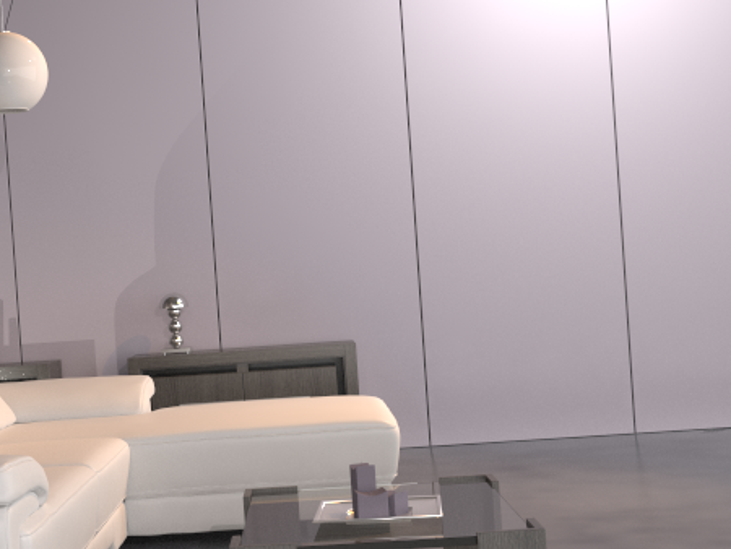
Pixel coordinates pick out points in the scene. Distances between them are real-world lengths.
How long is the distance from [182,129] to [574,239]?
1999mm

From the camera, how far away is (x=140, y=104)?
279 inches

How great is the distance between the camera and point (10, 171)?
706 centimetres

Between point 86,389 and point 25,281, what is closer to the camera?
point 86,389

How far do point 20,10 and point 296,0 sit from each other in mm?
1374

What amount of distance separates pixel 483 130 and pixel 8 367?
257 cm

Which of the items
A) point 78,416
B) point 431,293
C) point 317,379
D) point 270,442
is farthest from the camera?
point 431,293

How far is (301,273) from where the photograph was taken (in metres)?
7.12

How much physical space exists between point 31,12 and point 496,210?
2.50 m

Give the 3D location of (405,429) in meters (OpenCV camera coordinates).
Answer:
(0.19, 0.77, 7.14)

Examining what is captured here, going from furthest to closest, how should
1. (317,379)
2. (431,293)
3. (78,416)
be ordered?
(431,293) > (317,379) > (78,416)

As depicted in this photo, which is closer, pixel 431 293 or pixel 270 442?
pixel 270 442

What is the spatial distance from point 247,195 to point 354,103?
70 centimetres

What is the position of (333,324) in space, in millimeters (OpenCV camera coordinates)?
(-159, 245, 7127)

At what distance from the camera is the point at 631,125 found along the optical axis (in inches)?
283

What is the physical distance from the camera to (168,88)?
709 centimetres

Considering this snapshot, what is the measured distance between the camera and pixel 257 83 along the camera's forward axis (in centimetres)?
711

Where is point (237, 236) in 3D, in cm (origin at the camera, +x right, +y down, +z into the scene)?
(-63, -19, 711)

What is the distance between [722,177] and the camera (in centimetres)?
721

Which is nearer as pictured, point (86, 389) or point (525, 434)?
point (86, 389)

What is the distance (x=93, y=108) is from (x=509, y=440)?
2634 millimetres

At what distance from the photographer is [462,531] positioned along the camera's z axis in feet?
10.8

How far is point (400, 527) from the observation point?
339 centimetres
